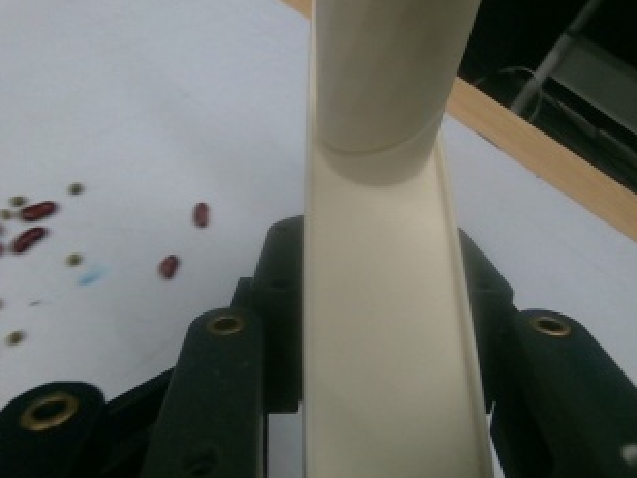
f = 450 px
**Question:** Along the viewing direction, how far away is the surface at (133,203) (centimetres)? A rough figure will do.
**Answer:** about 23 centimetres

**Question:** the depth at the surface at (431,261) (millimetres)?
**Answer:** about 82 millimetres

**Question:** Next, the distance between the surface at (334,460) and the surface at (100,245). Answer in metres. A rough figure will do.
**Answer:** about 0.18 metres

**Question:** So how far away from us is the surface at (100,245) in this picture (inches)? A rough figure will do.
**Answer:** about 8 inches

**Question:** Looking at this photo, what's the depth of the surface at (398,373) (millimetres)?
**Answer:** about 71 millimetres

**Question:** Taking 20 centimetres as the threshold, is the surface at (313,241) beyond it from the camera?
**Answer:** no

